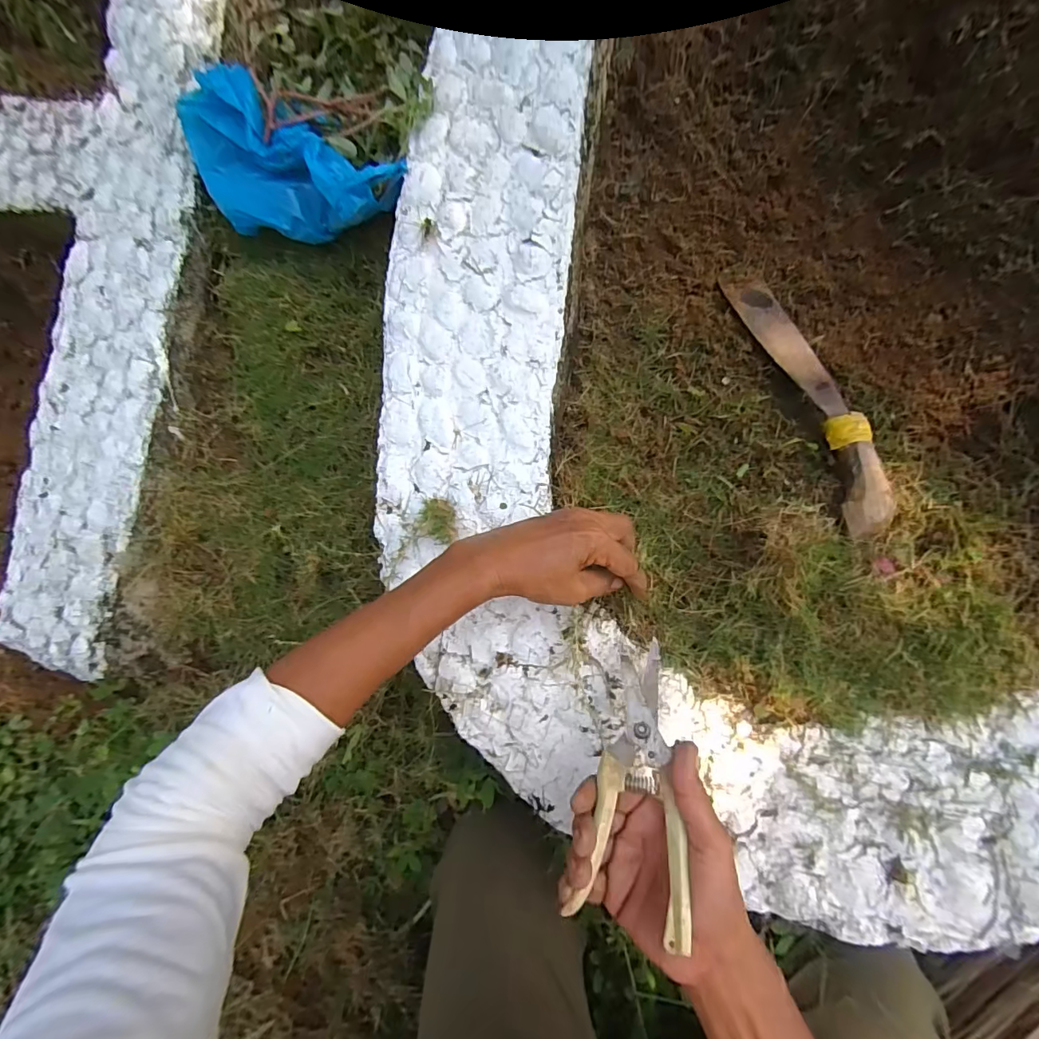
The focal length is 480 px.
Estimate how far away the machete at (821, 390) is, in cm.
46.1
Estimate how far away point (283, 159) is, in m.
0.46
